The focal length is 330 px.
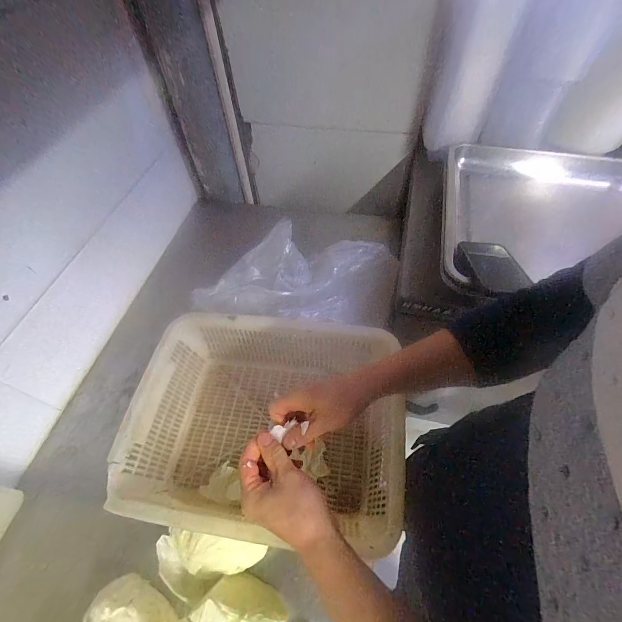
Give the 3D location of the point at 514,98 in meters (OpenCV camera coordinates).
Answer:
(0.445, -0.464, 0.715)

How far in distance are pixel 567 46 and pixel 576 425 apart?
2.542 feet

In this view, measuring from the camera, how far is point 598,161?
63.8 centimetres

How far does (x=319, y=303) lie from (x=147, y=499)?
412mm

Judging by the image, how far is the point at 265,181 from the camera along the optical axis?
0.947 metres

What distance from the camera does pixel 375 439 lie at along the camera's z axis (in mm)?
545

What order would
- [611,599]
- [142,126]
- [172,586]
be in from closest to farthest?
[611,599]
[172,586]
[142,126]

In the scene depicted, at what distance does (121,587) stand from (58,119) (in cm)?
88.2

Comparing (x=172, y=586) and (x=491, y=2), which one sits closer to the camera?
(x=172, y=586)

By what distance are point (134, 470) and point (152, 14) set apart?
2.552ft

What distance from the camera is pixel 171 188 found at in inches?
35.47

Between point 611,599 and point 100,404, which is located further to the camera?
point 100,404

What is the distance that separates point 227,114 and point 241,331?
561mm

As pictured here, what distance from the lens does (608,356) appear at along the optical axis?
0.653 feet

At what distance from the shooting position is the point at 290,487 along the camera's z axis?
0.324 metres

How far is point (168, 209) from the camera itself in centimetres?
95.4

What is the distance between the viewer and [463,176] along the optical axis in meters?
0.697

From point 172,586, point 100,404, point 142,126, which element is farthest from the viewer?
point 142,126

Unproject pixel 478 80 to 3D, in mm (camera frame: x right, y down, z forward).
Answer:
(439, -605, 860)

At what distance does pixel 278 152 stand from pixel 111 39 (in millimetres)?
396

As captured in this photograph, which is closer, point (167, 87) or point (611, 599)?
point (611, 599)

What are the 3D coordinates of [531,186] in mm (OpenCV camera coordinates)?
(485, -274, 718)

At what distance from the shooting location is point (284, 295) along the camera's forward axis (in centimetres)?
62.2
